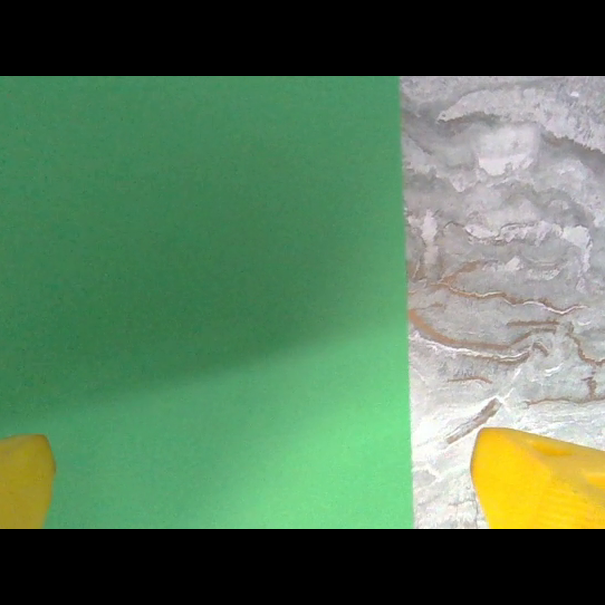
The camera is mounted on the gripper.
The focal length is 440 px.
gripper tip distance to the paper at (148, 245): 6.0 centimetres.
